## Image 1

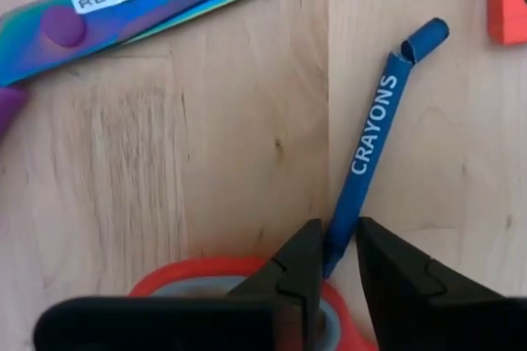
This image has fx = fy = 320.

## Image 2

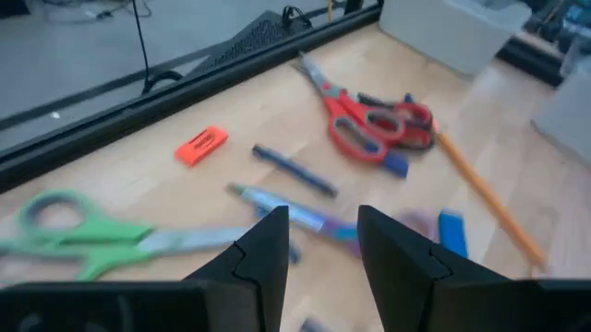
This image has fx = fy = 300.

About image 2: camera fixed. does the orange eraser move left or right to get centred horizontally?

right

